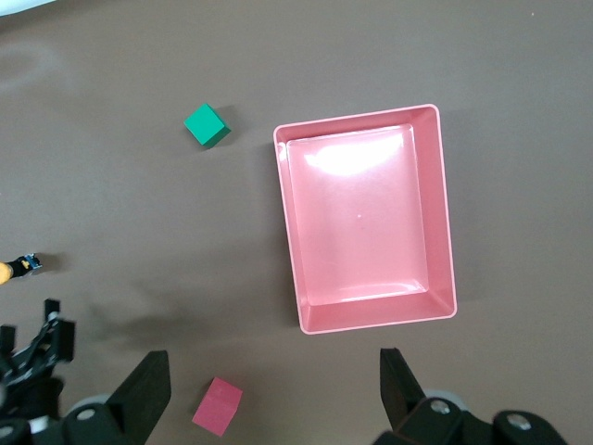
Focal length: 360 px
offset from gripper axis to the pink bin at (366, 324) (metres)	right by 0.121 / down by 0.144
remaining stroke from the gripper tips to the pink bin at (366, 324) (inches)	15.1
